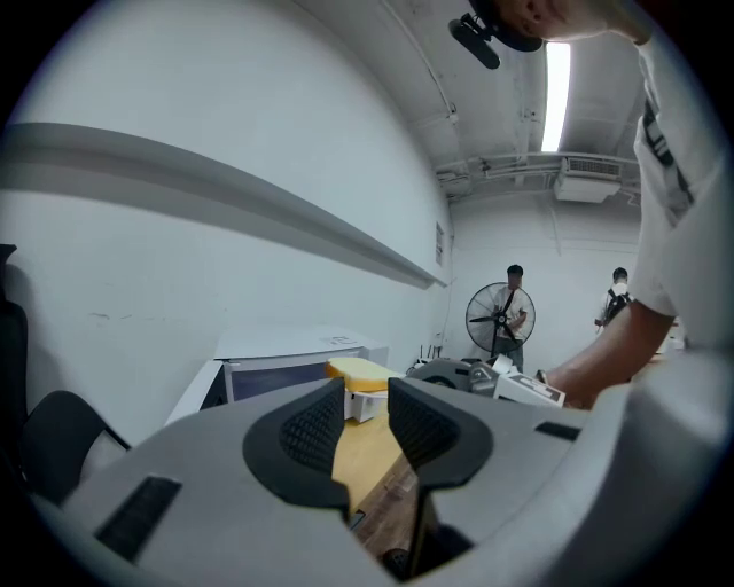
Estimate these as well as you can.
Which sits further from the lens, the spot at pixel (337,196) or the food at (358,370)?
the spot at pixel (337,196)
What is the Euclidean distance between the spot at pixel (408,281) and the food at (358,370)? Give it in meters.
1.651 meters
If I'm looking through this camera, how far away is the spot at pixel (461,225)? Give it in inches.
110.8 inches
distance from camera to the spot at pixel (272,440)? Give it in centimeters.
4.5 centimeters
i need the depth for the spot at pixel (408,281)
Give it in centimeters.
182.7 centimeters
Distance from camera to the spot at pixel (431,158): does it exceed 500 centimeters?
no
